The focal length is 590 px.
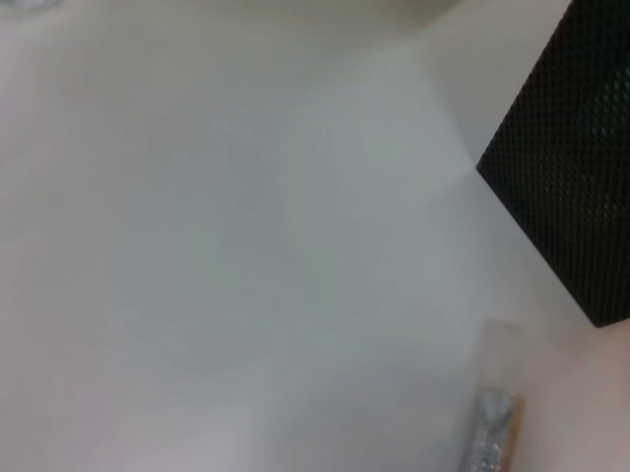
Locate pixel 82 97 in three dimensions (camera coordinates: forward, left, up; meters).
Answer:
(0.230, 0.092, 0.053)

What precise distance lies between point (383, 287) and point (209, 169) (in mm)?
78

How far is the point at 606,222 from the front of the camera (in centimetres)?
16.5

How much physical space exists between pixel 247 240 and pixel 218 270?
0.015 metres

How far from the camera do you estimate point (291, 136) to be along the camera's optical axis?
225mm

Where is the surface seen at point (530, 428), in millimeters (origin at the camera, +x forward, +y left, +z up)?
(195, -67, -62)

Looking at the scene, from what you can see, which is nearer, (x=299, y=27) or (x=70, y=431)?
(x=70, y=431)

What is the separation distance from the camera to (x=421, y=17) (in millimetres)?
238

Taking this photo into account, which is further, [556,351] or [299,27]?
[299,27]

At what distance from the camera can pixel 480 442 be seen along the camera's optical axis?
7.64 inches

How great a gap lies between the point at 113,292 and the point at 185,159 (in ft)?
0.179

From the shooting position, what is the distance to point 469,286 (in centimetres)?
20.8

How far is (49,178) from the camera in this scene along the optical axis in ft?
0.726

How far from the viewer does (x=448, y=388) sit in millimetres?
199

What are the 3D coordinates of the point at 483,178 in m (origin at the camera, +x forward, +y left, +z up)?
(0.219, -0.059, 0.022)

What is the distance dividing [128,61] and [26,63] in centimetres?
4.0

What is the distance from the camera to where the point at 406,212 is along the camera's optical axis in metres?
0.216

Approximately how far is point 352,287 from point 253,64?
0.096 m

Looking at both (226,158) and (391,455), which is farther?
(226,158)

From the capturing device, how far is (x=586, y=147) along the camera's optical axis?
0.510ft

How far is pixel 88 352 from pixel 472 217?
0.141 meters
